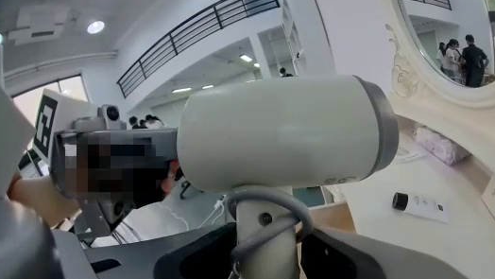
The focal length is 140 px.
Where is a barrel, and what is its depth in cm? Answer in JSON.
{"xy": [281, 136], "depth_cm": 7.0}
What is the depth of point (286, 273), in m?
0.067
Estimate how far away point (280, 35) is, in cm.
302.8
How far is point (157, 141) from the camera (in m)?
0.099
